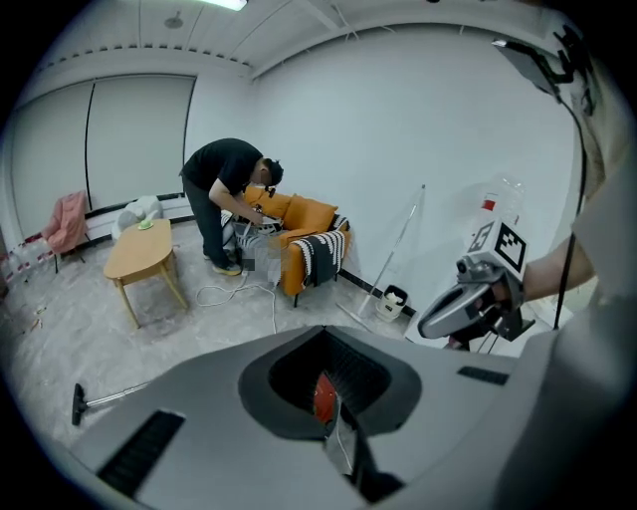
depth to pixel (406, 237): 1121 mm
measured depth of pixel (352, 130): 1125 mm
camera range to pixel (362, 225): 1342 mm
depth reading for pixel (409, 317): 1253 mm
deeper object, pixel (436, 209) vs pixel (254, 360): Pixel (436, 209)
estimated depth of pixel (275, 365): 61 mm
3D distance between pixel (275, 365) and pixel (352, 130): 1614 mm
